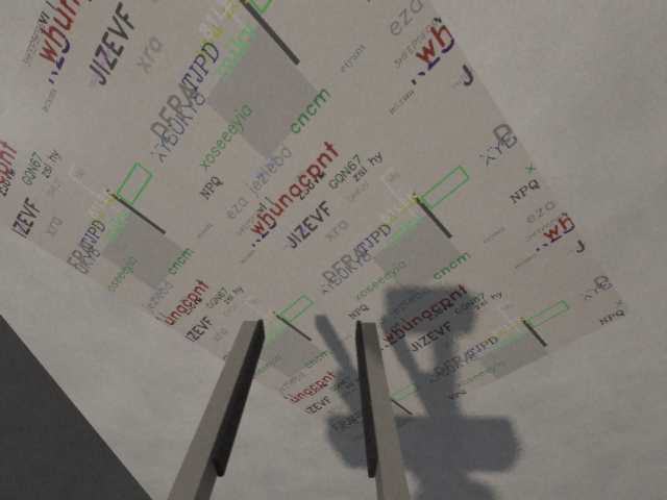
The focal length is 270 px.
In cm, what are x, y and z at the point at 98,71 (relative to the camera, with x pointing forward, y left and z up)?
(11.1, 9.5, 7.2)

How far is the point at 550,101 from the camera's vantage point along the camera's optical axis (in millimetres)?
112

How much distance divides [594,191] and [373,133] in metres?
0.11

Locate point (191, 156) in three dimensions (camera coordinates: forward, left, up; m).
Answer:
(0.126, 0.065, 0.043)

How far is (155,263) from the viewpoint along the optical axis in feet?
0.50

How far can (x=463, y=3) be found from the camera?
0.10 meters

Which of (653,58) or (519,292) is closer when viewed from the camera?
(653,58)

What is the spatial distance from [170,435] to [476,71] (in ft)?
1.07

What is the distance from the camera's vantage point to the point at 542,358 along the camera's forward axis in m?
0.18

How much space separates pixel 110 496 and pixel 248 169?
822 millimetres

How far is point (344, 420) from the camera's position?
0.21 m

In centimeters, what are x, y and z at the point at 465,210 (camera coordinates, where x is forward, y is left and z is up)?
(13.4, -6.4, 1.9)

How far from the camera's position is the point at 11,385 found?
16.43 inches

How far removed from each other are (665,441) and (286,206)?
343 millimetres

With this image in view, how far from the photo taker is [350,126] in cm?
11.8

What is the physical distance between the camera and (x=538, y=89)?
0.11 meters

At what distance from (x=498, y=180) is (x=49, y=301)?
0.858ft

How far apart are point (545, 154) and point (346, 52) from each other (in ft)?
0.32

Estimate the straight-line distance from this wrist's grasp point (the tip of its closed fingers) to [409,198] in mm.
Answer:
77

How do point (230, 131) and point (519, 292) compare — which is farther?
point (519, 292)

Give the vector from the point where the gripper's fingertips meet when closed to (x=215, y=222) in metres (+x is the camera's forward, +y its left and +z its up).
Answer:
(0.040, 0.052, 0.043)

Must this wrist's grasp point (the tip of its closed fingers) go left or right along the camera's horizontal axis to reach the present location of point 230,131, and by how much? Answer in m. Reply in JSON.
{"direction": "left", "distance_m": 0.036}

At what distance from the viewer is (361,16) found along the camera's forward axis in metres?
0.10
